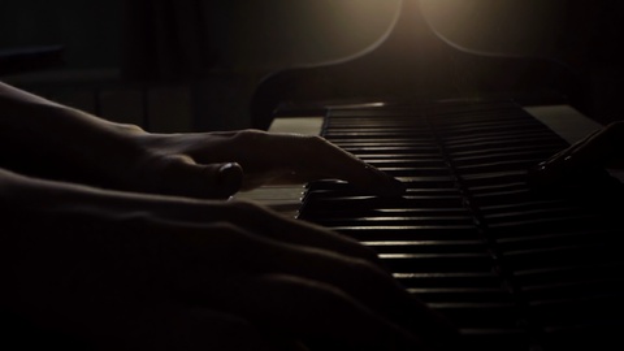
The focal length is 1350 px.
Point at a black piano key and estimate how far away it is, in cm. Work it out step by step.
Location: (438, 261)
Opposite edges: (380, 258), (493, 264)
Size in the image = √((493 - 380)² + (264 - 258)²) = 113 px
Physical size ≈ 8.5 cm
Distance from the camera = focal length × physical size / size in the image = 1350 × 8.5 / 113 = 101.5 cm
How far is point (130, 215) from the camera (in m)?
0.869
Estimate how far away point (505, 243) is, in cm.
105.3
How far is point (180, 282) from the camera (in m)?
0.825
